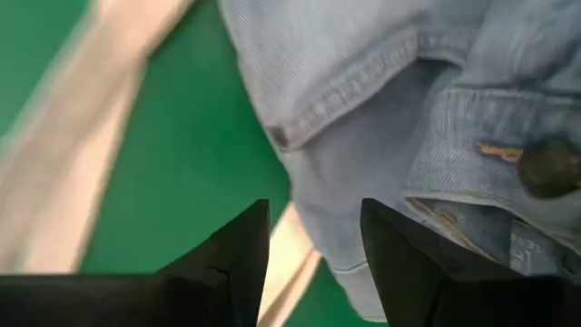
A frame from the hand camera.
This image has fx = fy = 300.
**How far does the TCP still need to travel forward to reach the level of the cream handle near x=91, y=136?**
Close to 4.8 centimeters.

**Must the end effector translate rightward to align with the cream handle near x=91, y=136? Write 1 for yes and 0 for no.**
0

